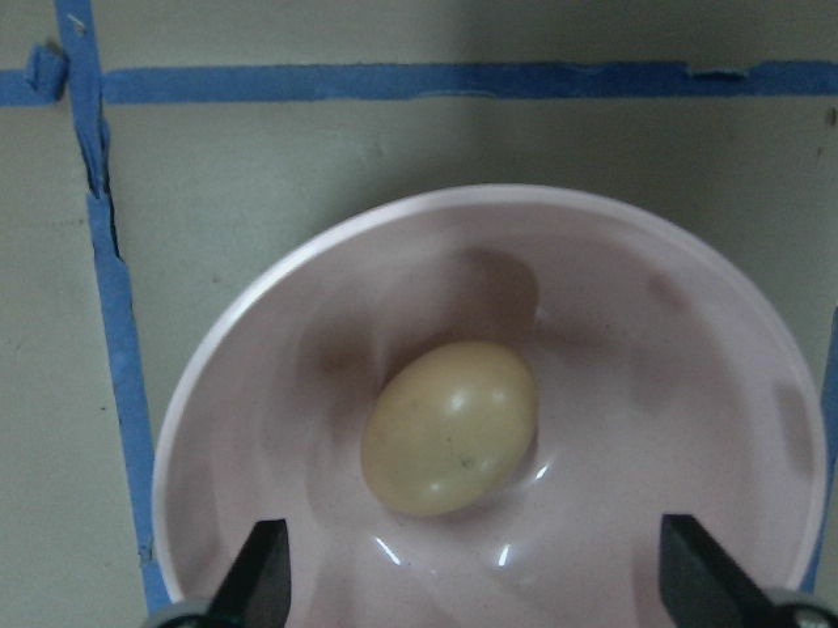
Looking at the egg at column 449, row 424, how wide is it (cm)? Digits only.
5.6

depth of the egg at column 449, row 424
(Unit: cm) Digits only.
16.5

